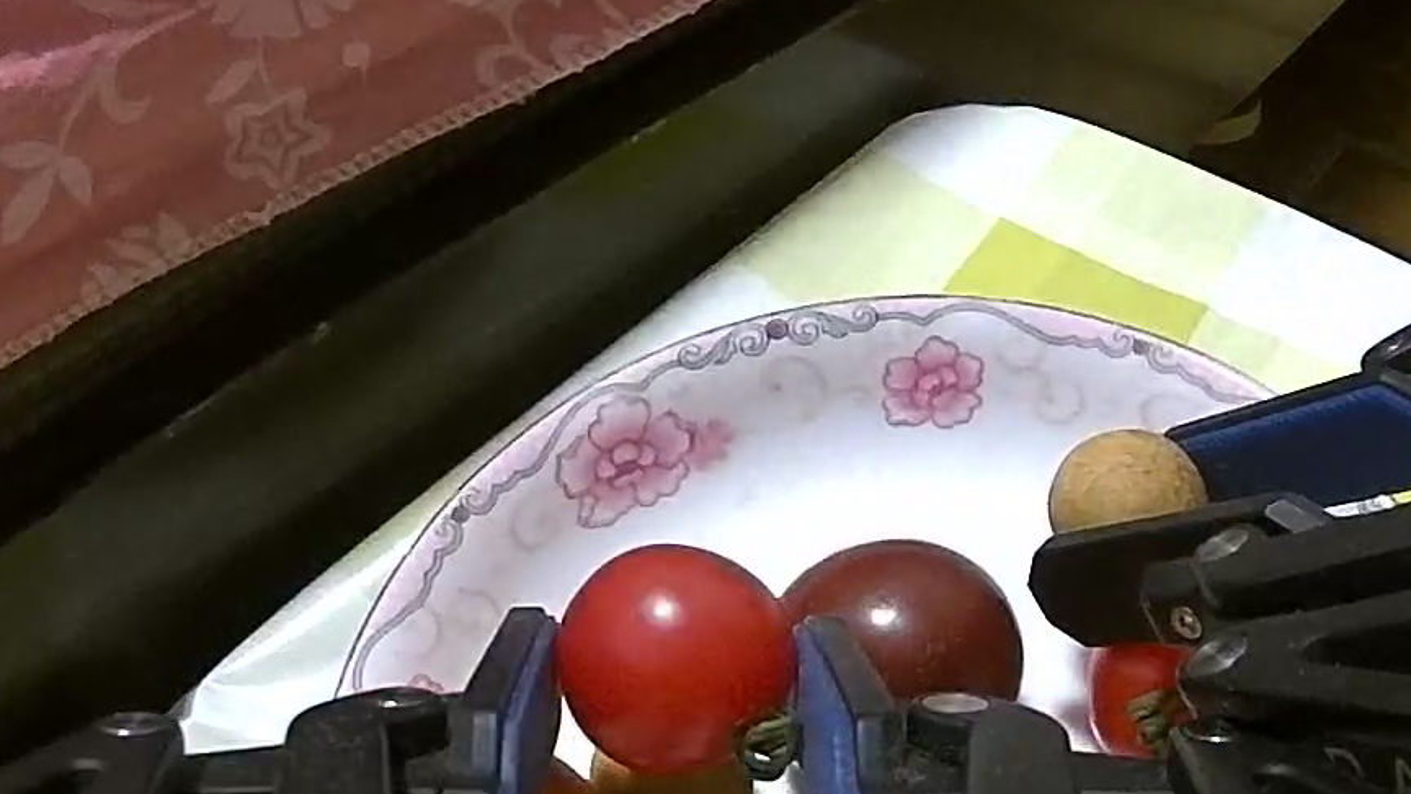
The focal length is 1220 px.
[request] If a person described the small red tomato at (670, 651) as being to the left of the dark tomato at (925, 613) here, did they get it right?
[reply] yes
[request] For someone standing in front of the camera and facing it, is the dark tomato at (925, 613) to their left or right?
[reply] left
